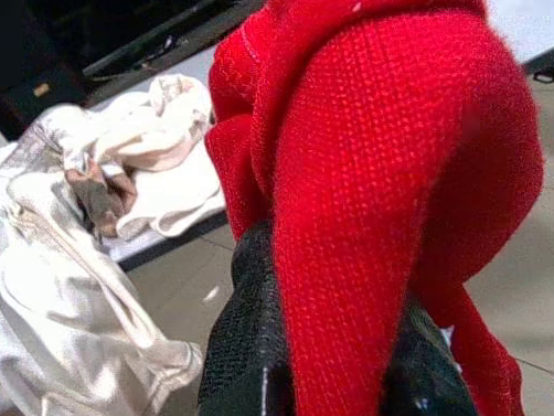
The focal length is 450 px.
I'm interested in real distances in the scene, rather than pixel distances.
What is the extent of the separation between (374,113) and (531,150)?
0.097ft

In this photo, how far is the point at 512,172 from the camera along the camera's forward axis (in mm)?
65

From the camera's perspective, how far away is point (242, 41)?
0.311 feet

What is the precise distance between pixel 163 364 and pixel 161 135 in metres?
0.237

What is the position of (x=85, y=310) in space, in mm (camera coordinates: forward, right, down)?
(387, -170, 91)

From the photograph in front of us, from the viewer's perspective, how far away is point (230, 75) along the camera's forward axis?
99 mm

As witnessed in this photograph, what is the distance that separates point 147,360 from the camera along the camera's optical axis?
0.377 metres

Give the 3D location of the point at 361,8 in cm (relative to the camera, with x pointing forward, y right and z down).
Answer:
(5.1, 1.0, -2.3)

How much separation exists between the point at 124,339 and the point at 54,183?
170 mm

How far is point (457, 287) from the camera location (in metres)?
0.092

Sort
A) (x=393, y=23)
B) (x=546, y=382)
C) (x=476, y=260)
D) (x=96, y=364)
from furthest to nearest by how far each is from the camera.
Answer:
(x=546, y=382) > (x=96, y=364) > (x=476, y=260) > (x=393, y=23)

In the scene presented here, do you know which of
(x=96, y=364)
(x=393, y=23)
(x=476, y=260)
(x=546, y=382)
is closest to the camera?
(x=393, y=23)

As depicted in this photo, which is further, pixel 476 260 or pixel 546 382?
pixel 546 382

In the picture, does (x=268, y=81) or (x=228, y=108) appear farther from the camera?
(x=228, y=108)

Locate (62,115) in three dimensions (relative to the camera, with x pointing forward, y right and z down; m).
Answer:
(0.524, -0.256, -0.110)

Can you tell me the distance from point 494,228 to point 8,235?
1.501 feet

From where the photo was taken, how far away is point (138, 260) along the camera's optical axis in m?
0.406

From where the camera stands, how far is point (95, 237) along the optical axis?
430 mm

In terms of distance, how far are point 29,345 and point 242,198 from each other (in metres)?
0.333

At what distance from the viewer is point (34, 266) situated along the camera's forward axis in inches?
15.01

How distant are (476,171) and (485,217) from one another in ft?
0.040

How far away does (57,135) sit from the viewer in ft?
1.727

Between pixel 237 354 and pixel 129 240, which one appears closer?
pixel 237 354
